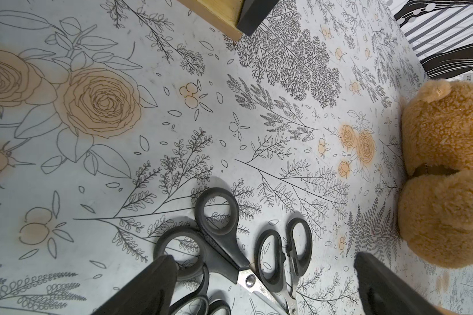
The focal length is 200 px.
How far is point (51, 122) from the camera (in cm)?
10.4
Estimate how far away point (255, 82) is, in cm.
17.6
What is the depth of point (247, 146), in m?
0.168
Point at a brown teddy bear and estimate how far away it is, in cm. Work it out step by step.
Pixel: (468, 128)
Edge pixels: (463, 266), (470, 83)
Apparent size = sqrt((470 - 463)**2 + (266 - 83)**2) = 183 px
Physical size ~ 21.5 cm
Distance from the camera = focal length * physical size / apparent size = 200 * 21.5 / 183 = 23.5 cm
